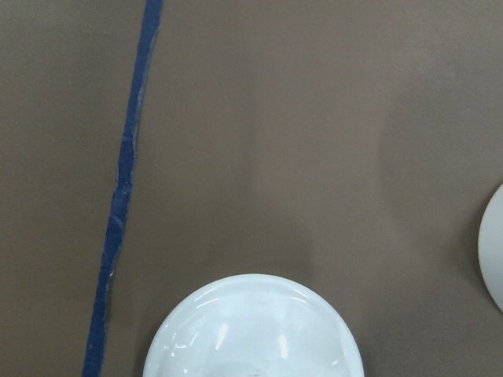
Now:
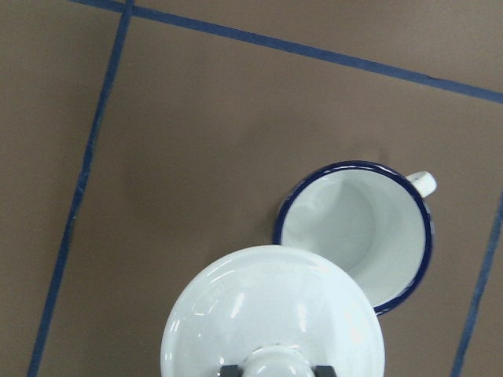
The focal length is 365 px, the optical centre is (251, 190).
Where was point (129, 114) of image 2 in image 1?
[196, 79]
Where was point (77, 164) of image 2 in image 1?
[109, 176]
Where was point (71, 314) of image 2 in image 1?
out of view
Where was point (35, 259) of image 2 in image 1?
[43, 358]
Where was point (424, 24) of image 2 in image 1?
out of view
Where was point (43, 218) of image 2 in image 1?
[53, 280]
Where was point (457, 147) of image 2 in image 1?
out of view
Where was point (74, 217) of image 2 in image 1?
[110, 274]
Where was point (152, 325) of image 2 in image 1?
out of view
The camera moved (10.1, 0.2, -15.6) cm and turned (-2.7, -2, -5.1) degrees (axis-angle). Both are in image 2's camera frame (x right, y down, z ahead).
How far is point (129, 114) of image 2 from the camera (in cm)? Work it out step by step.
Match in image 1: (196, 79)
Lens distortion: small
With the camera's turn undone = (196, 79) rotated by (2.7, 2, 5.1) degrees = (219, 56)
Parallax in x = 219 - 129 = 90 px
Pixels from centre = 219 - 251 = -32 px
Depth = (focal length * move right - pixels from centre * move ahead) / parallax = (365 * 10.1 - (-32) * (-15.6)) / 90 = (3686.5 - 499.2) / 90 = 3187.3 / 90 = 35.4 cm
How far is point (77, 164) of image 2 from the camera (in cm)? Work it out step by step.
Match in image 1: (109, 176)
Lens distortion: small
With the camera's turn undone = (109, 176) rotated by (2.7, 2, 5.1) degrees = (126, 147)
Parallax in x = 126 - 77 = 49 px
Pixels from centre = 126 - 251 = -125 px
Depth = (focal length * move right - pixels from centre * move ahead) / parallax = (365 * 10.1 - (-125) * (-15.6)) / 49 = (3686.5 - 1950) / 49 = 1736.5 / 49 = 35.4 cm
